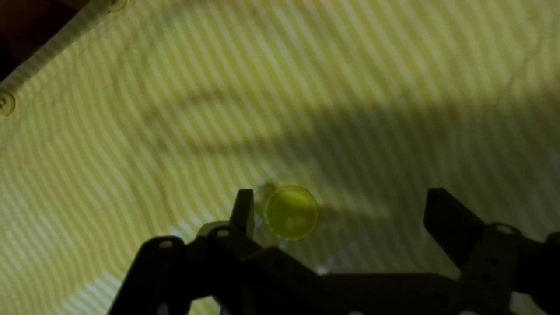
**Identify whichever of the spot at (x=53, y=194) and the spot at (x=509, y=295) lies farther from the camera.**
The spot at (x=53, y=194), I'd say.

**How long would a straight line from the spot at (x=53, y=194) to the spot at (x=209, y=147) be? Give it in cm.**
Around 12.0 cm.

**Looking at this photo, what's the depth of the spot at (x=148, y=20)? Give it in cm.**
I'd estimate 20.4 cm.

**How far does the spot at (x=28, y=12) lie from the point of view of this shot? Give it in cm.**
Somewhere near 21.4 cm.

**I want to know how far the spot at (x=172, y=164) is from the camera. Give it in cm.**
That's 20.1 cm.

